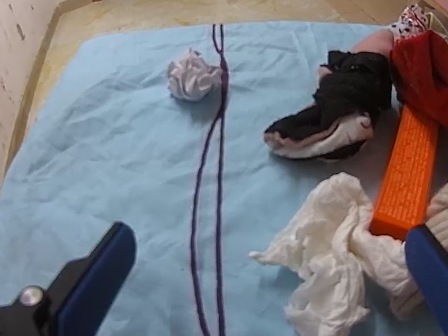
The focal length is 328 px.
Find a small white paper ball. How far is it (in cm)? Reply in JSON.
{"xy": [193, 74], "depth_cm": 20.0}
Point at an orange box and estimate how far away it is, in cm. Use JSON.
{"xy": [410, 171], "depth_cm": 15.1}
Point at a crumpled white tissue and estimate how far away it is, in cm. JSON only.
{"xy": [331, 261], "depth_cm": 12.3}
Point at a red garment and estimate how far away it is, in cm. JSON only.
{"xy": [429, 81], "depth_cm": 15.1}
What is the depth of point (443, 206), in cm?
11.9
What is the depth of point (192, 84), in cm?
19.7
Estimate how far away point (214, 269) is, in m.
0.141
